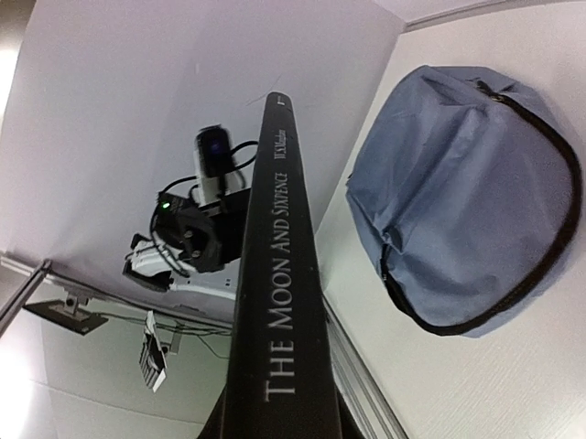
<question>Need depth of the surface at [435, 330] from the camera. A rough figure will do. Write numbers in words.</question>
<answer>thirty-one centimetres</answer>
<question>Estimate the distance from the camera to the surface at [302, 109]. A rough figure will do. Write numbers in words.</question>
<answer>seventy-eight centimetres</answer>
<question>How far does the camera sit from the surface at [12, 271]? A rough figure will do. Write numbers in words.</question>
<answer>seventy-one centimetres</answer>
